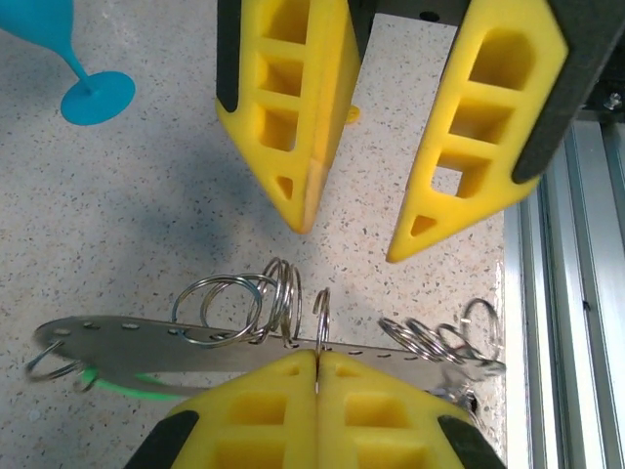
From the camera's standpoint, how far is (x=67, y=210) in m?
0.314

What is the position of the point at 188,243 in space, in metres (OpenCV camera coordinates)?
(-0.094, 0.007, 0.288)

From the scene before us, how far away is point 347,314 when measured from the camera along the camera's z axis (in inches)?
9.89

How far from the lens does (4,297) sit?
28.0cm

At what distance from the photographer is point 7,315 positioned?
27.3 centimetres

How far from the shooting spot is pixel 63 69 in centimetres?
40.8

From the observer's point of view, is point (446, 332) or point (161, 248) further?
point (161, 248)

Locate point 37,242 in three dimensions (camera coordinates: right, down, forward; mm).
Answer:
(-220, 7, 302)

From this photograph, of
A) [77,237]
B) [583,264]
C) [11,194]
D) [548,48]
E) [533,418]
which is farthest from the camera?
[11,194]

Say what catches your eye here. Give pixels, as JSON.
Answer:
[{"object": "keyring", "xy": [179, 305]}]

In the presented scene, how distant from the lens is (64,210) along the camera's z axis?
0.314 m

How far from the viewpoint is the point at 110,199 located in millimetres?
316

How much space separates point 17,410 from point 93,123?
0.251 meters

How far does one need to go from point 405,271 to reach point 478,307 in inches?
2.01

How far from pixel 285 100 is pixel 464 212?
0.156 feet

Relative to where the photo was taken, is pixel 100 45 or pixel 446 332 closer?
pixel 446 332

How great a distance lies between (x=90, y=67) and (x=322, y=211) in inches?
12.47

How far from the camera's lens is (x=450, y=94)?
7.6 centimetres
